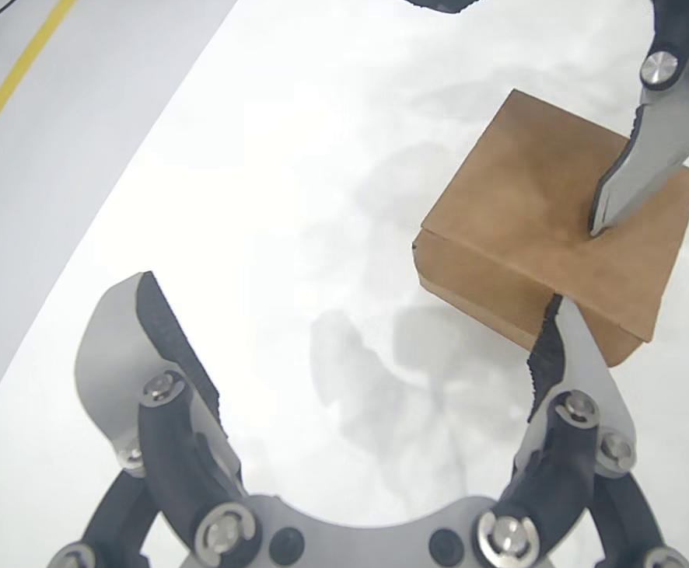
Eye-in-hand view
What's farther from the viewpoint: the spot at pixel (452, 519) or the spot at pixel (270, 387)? The spot at pixel (270, 387)
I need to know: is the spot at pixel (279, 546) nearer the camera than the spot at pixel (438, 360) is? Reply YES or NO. YES
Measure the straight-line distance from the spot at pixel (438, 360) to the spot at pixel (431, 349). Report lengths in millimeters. 8 millimeters
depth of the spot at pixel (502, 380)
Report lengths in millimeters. 208 millimeters
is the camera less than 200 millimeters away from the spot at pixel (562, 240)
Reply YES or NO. YES
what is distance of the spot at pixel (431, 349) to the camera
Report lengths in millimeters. 220 millimeters
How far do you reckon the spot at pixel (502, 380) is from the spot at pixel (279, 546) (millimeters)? 180 millimeters
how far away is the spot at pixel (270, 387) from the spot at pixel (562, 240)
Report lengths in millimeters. 188 millimeters
